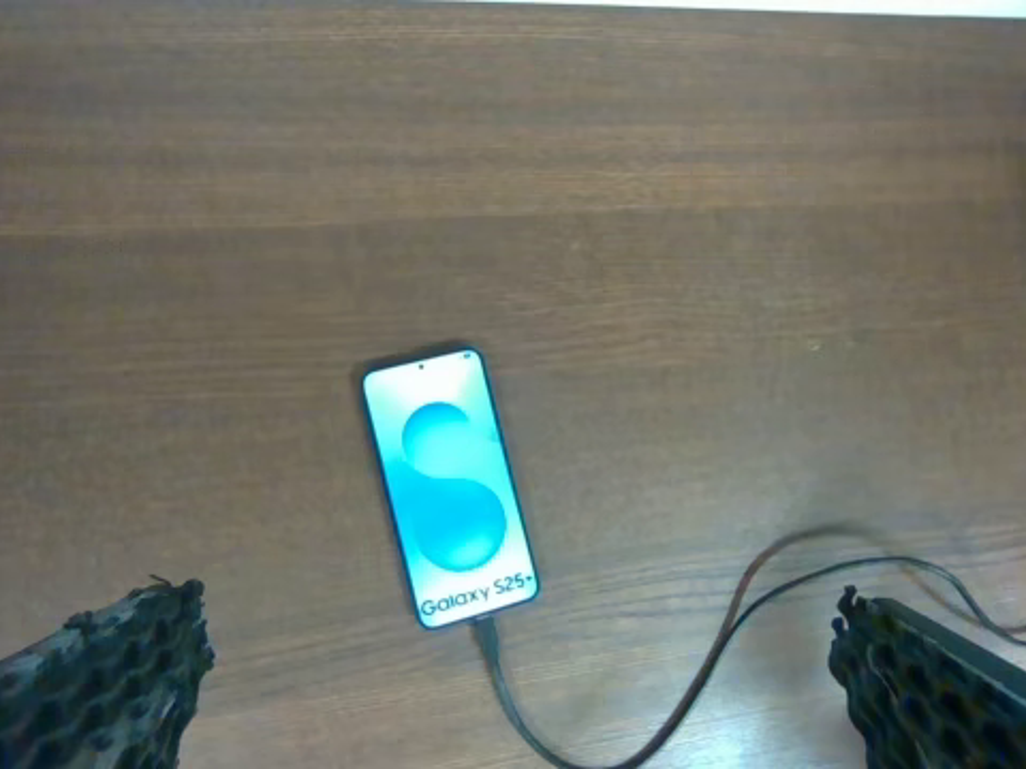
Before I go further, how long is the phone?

About 6in

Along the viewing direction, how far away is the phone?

About 17in

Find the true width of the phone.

About 3in

